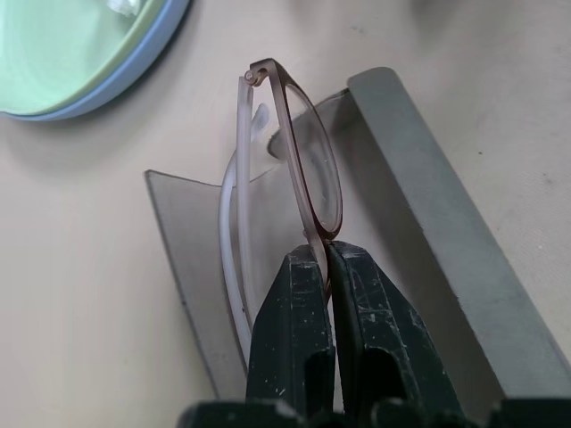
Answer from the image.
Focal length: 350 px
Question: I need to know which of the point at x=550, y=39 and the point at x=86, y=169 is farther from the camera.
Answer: the point at x=86, y=169

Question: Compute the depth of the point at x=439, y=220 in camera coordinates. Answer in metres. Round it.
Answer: 0.11 m

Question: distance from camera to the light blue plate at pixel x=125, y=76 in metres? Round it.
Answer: 0.19 m

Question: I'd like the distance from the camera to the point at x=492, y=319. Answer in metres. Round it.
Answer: 0.10 m

